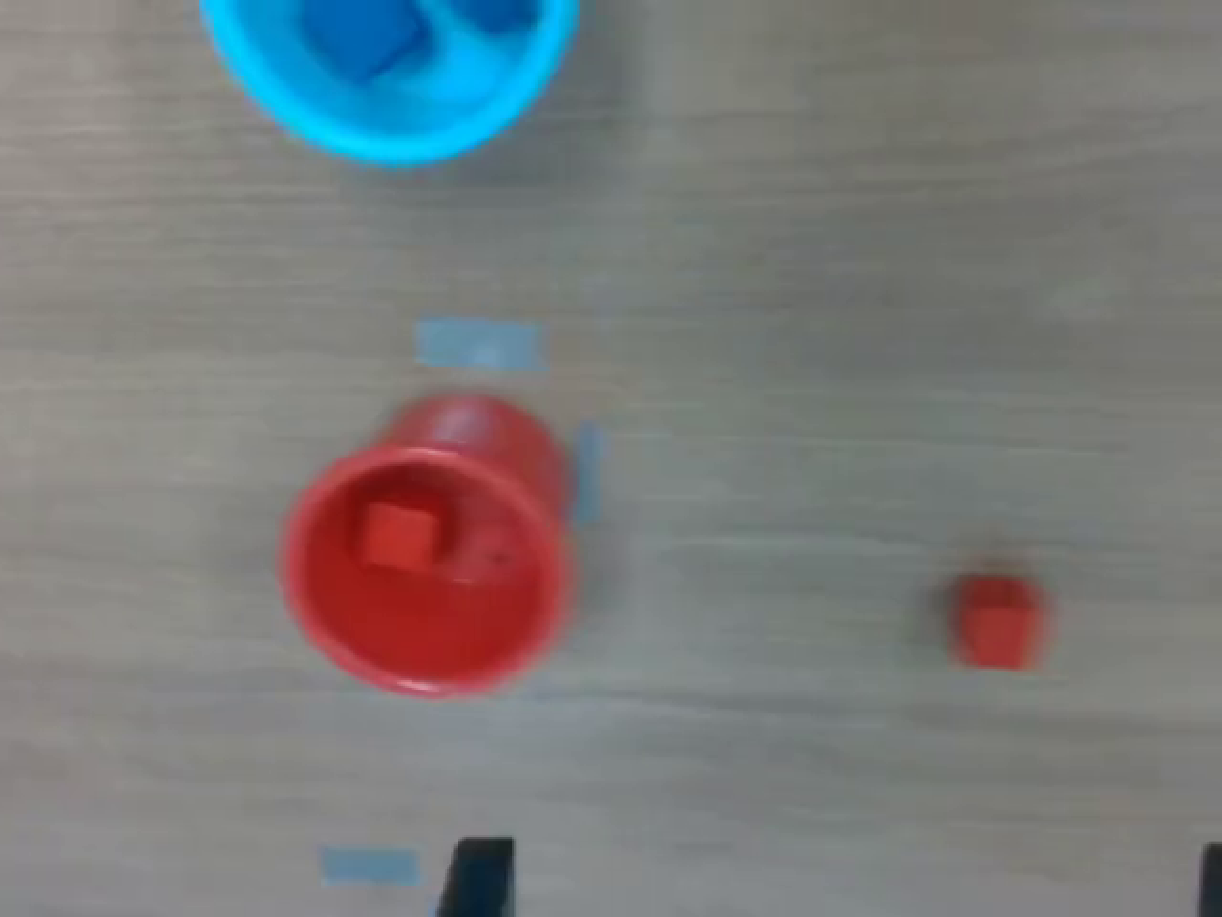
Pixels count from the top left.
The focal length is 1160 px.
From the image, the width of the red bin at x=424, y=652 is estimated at 9.1 cm.
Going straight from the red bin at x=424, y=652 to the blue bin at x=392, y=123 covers 17.9 cm.
